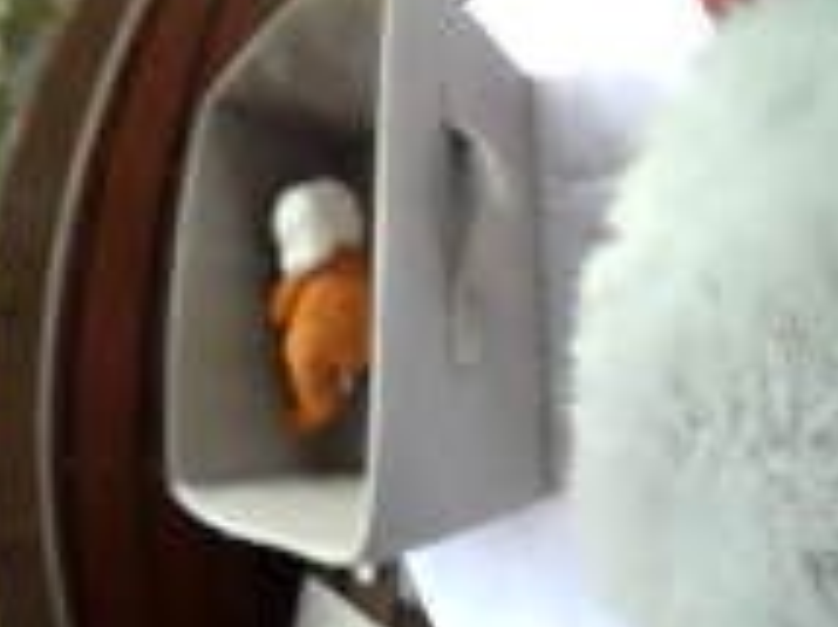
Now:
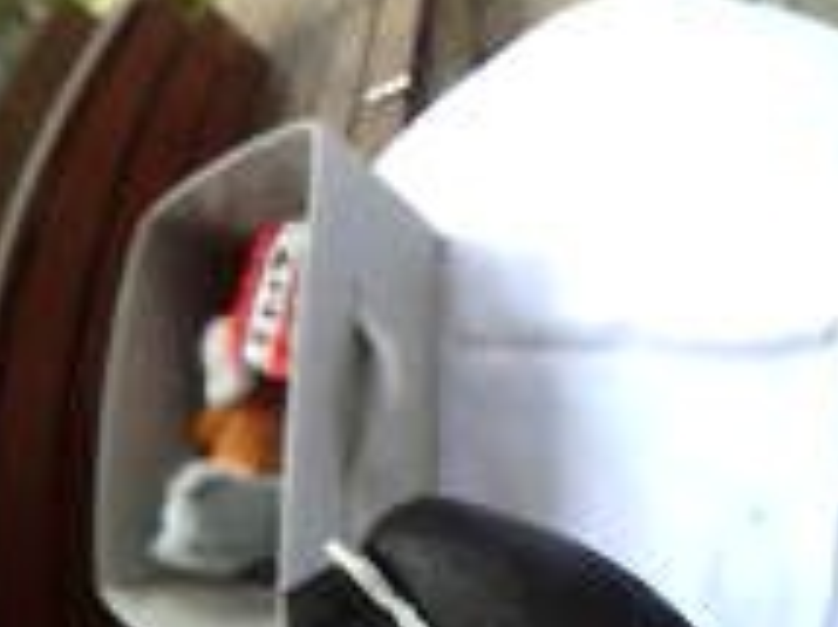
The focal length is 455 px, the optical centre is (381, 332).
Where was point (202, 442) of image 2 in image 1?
[278, 321]
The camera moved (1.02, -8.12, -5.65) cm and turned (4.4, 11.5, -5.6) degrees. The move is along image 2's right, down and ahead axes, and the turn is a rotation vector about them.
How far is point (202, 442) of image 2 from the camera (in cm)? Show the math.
In image 1: (278, 321)
Lens distortion: too large to triangulate
Depth by eye ~ 36.4 cm
